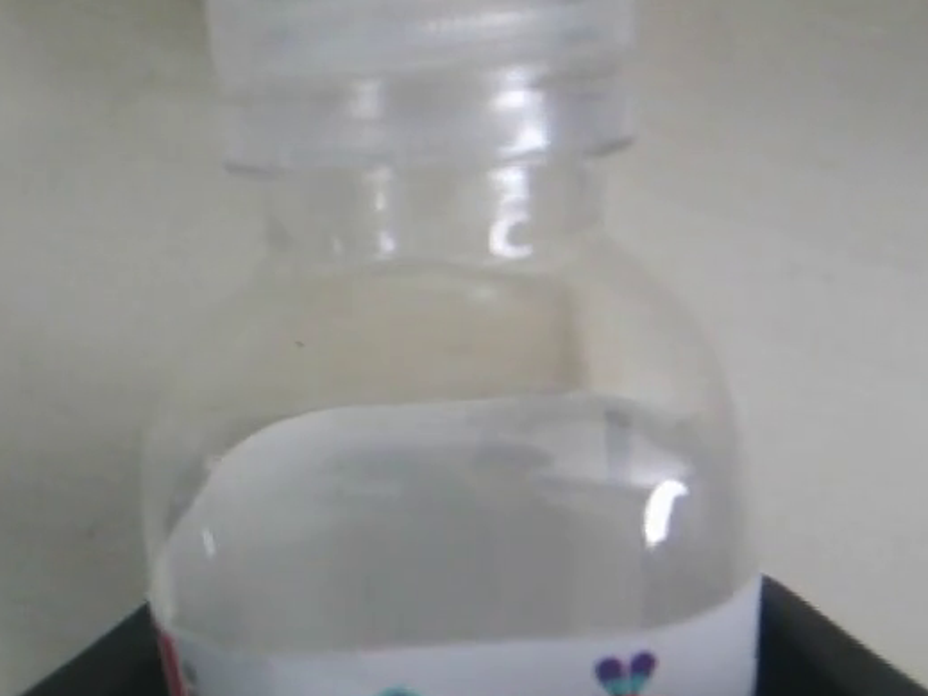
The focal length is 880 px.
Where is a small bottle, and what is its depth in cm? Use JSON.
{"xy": [521, 679], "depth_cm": 7.9}
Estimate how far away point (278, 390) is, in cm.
13.6
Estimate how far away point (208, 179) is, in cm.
12.5
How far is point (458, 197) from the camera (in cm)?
13.1
